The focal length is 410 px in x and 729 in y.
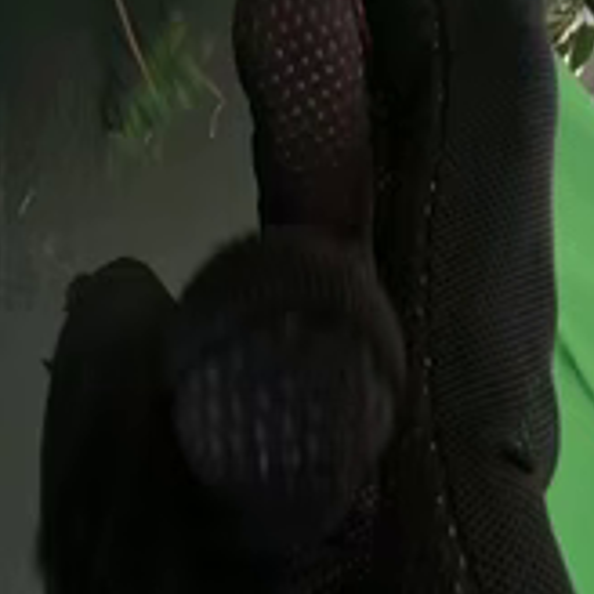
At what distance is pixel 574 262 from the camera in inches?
48.10

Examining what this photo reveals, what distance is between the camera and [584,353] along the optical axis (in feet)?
3.917

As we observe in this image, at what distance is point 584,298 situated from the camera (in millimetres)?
1210

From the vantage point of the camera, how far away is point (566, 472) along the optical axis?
3.806 feet

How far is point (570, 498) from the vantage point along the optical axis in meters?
1.150
